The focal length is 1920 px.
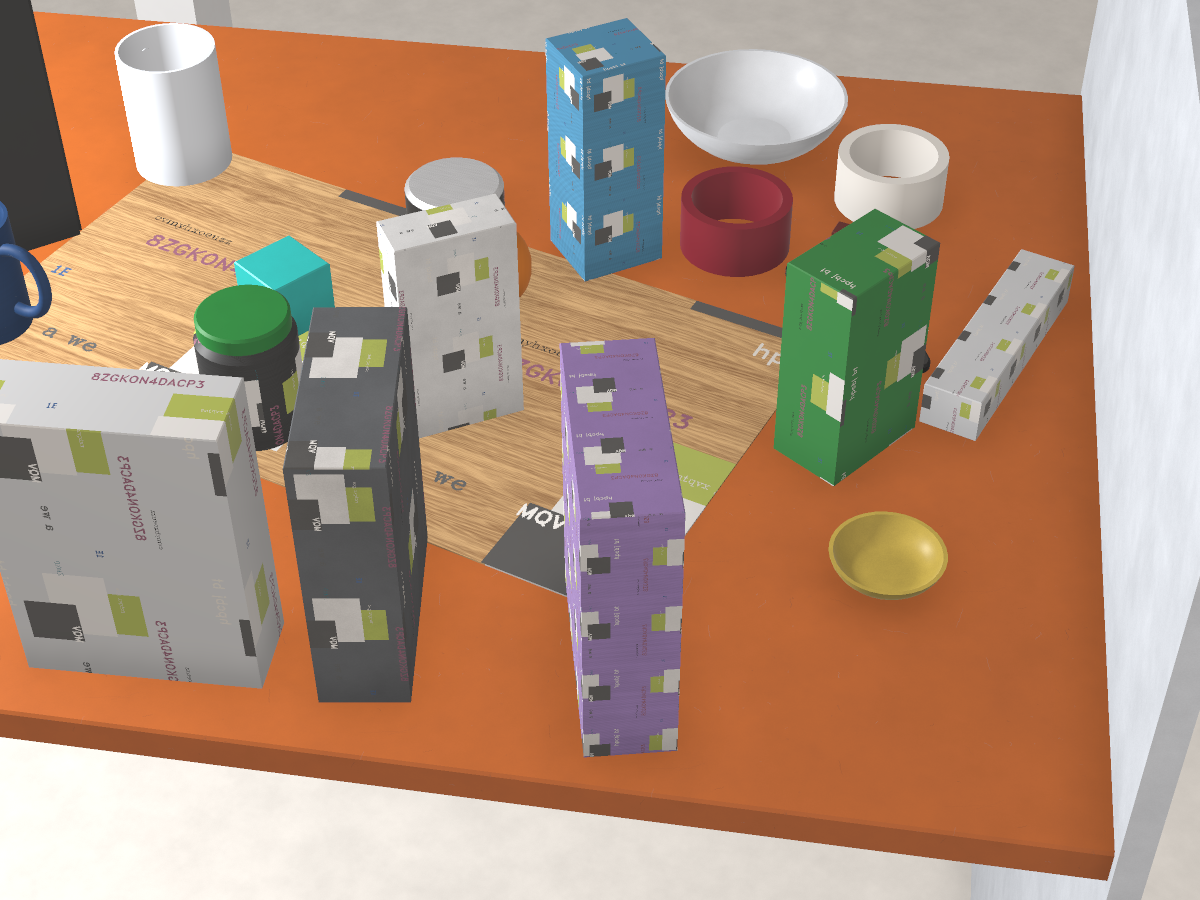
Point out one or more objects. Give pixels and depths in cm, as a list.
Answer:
- box (996,345): 146.7 cm

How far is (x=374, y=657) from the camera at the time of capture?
122.1 centimetres

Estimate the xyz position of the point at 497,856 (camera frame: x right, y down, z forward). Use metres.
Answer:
(-0.113, 0.449, 2.122)

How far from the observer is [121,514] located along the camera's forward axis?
1167 mm

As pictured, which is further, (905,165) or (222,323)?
(905,165)

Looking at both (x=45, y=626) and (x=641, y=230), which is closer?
(x=45, y=626)

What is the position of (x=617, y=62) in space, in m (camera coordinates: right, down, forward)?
(0.013, -0.298, 1.477)

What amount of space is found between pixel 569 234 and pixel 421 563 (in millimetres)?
385

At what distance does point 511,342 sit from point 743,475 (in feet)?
0.65

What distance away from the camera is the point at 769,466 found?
55.97 inches

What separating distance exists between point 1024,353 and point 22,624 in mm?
768

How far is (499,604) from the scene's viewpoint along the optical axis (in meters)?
1.32

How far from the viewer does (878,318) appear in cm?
132.8

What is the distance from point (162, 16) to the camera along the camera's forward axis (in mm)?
3126

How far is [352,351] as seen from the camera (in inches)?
46.98

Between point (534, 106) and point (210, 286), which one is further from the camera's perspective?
point (534, 106)

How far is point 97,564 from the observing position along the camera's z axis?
1.20 m

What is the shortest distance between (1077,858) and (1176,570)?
0.22m
